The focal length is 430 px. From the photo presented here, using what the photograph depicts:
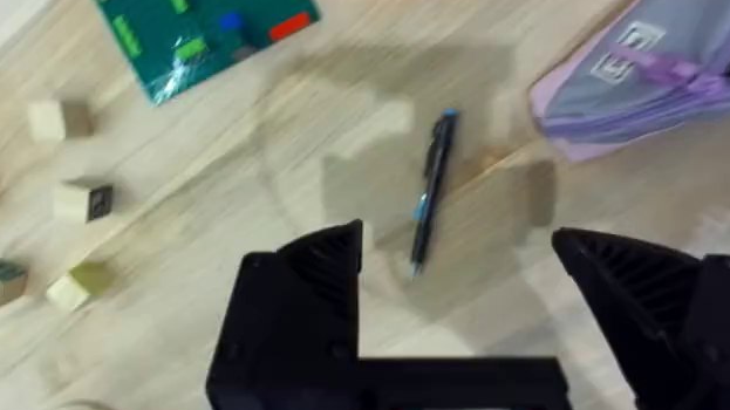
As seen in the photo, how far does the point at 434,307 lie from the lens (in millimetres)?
378

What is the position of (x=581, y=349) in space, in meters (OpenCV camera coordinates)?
(0.190, 0.127, 0.374)

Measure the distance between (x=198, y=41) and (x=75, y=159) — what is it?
0.547 feet

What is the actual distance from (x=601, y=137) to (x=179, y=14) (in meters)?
0.330

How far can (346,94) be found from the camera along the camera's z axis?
1.146 feet

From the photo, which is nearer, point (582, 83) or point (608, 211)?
point (582, 83)

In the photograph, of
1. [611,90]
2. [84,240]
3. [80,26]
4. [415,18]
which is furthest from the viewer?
[84,240]

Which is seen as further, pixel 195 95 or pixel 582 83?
pixel 195 95

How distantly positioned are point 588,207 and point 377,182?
0.570ft

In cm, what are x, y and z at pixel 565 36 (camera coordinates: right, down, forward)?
(15.3, -12.8, 32.8)

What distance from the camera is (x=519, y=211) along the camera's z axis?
1.166ft

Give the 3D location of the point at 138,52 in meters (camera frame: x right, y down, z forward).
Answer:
(-0.186, -0.126, 0.352)

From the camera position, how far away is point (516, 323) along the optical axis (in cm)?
37.5

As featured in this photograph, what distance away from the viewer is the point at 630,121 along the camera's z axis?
25.9 cm

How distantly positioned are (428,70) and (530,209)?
0.141 metres

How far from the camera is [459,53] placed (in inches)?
13.23

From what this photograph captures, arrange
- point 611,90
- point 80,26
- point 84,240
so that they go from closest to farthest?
point 611,90 → point 80,26 → point 84,240

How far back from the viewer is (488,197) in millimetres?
355

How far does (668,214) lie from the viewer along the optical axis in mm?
347

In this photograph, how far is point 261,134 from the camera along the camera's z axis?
0.362 metres

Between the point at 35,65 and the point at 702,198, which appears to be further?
the point at 35,65

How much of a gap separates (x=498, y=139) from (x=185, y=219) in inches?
11.01

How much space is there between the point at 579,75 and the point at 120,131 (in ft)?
1.214
